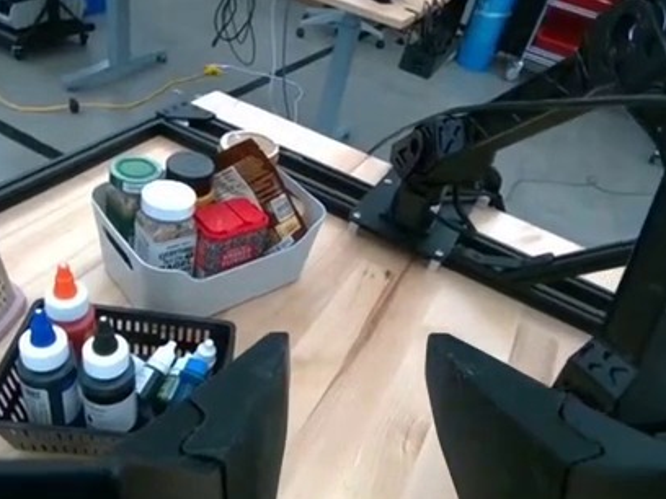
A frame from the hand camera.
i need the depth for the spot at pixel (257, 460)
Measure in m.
Around 0.075 m
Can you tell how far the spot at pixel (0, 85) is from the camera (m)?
Around 2.390 m
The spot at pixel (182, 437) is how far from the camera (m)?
Around 0.063 m
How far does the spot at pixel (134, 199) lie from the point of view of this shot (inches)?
Around 17.7 in
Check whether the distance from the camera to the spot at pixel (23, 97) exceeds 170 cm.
Yes
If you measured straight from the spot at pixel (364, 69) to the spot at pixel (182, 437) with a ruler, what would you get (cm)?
Around 370.2 cm
